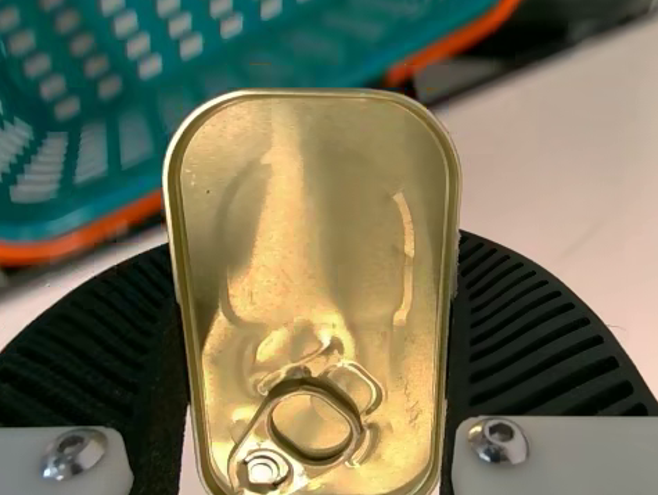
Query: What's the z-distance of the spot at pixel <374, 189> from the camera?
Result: 104 millimeters
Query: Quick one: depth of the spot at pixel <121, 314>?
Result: 102 millimeters
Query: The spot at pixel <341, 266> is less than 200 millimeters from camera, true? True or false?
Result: true
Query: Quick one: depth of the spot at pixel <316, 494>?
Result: 121 millimeters
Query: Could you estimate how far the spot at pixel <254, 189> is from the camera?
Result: 104 millimeters
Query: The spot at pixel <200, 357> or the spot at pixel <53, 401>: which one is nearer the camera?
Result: the spot at pixel <53, 401>
